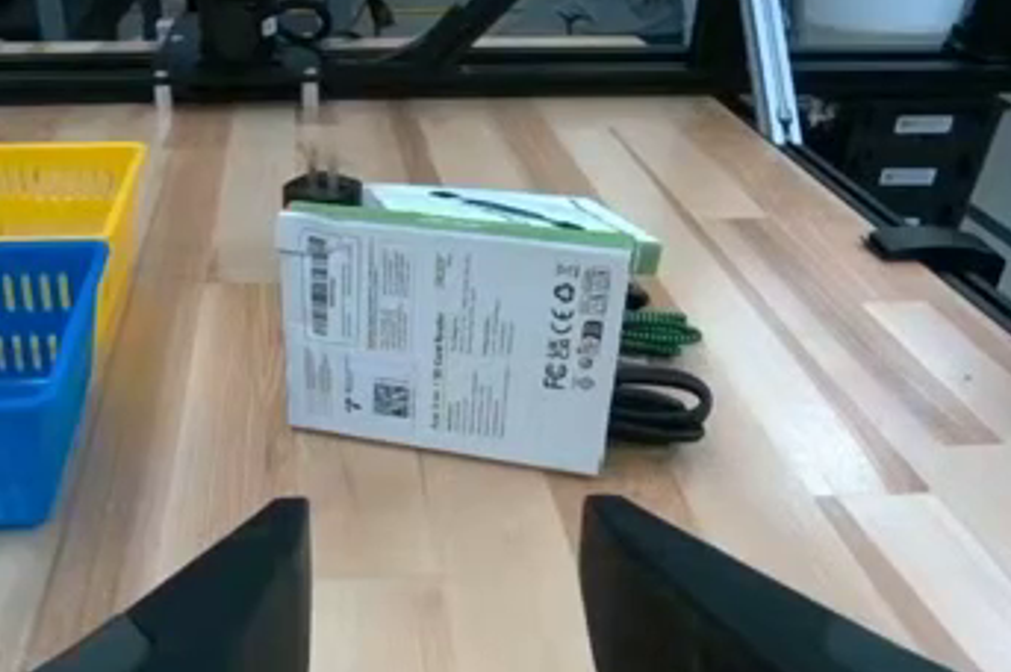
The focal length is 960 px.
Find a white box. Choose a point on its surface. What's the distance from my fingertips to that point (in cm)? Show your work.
Where the fingertips would meet: at (458, 541), depth ≈ 11.0 cm
White box: at (452, 316), depth ≈ 32.4 cm
Forward = object depth − fingertip depth = 32.4 − 11.0 = 21.4 cm
Right of the fingertips ≈ 1.8 cm
Down from the fingertips ≈ -3.9 cm
Distance = √(forward² + right² + down²) = √(21.4² + 1.8² + (-3.9)²) = 21.8 cm
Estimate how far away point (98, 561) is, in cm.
30.5
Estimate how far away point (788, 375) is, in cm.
40.1
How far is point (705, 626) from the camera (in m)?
0.07
